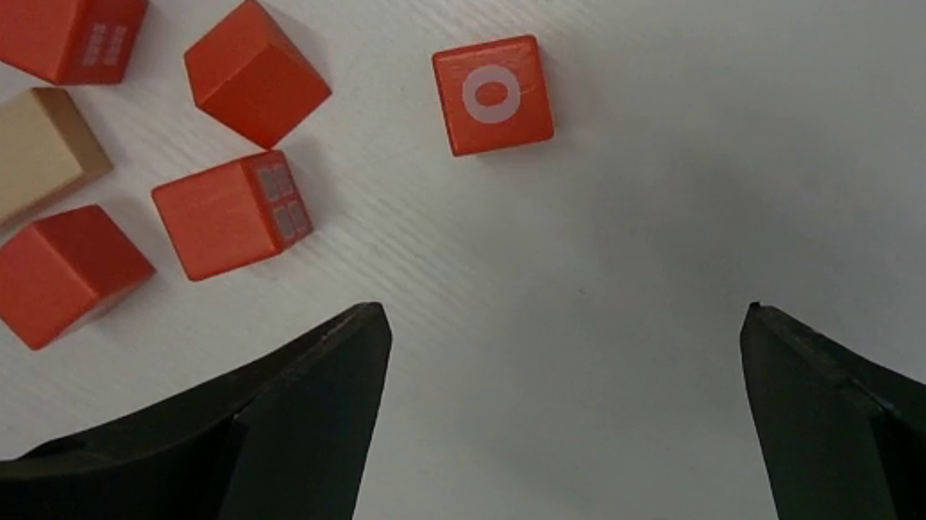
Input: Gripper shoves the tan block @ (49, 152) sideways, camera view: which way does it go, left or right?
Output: left
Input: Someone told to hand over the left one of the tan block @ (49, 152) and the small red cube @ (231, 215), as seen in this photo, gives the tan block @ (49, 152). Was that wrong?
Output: no
